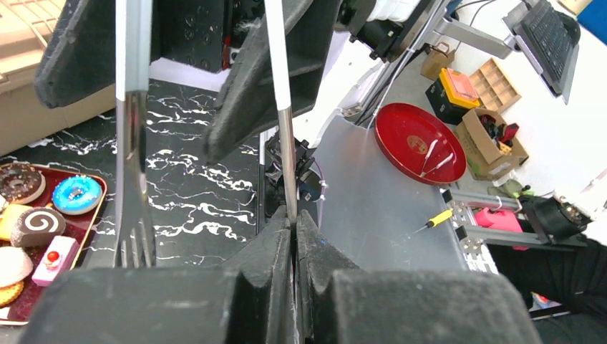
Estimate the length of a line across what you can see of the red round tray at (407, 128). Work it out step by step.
True span ≈ 29.2 cm
Opposite edges: (378, 114), (461, 176)
Apparent span = √((461 - 378)² + (176 - 114)²) = 104 px
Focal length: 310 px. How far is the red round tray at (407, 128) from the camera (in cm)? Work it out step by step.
Depth = focal length · true span / apparent span = 310 · 29.2 / 104 = 87.0 cm
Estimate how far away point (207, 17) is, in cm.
16.3
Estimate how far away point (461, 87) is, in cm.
244.9
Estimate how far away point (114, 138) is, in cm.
61.6
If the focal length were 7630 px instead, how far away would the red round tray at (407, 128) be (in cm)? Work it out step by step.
Depth = focal length · true span / apparent span = 7630 · 29.2 / 104 = 2142.3 cm
